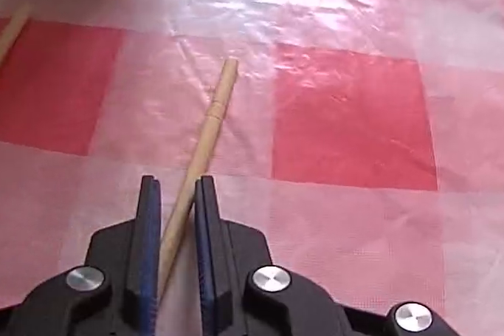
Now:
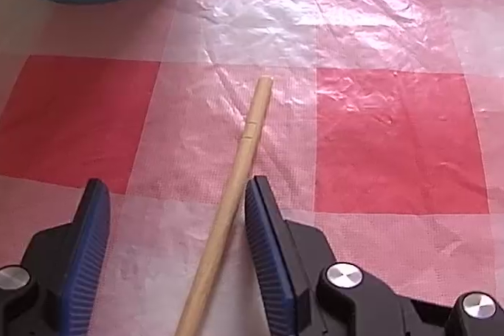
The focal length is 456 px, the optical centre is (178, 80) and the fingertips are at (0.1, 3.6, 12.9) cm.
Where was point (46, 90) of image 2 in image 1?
[9, 52]
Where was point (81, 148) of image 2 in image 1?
[44, 110]
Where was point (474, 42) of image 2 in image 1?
[428, 31]
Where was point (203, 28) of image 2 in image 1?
out of view
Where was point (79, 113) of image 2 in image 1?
[42, 75]
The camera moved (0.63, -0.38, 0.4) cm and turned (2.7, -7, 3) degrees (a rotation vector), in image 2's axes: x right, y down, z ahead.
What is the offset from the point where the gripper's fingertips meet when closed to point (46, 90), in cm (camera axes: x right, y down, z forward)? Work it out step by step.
In image 1: (9, 52)
Lens distortion: too large to triangulate
Depth ≈ 16.9 cm
Right of the camera ≈ -5.1 cm
Down from the camera ≈ 0.4 cm
From the fingertips = (right, down, depth) - fingertips = (-5.1, 0.4, 16.9) - (0.1, 3.6, 12.9) = (-5.2, -3.2, 4.0) cm
Would closing now pinch that exact spot? no
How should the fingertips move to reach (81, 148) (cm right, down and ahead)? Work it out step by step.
In image 1: (44, 110)
Lens distortion: too large to triangulate
Depth ≈ 15.1 cm
Right of the camera = (x - centre x) × depth / focal length = (81 - 178) × 15.1 / 456 = -3.2 cm
Down from the camera = (y - centre y) × depth / focal length = (148 - 80) × 15.1 / 456 = 2.3 cm
From the fingertips = (right, down, depth) - fingertips = (-3.2, 2.3, 15.1) - (0.1, 3.6, 12.9) = (-3.3, -1.3, 2.2) cm
Would closing now pinch that exact spot? no
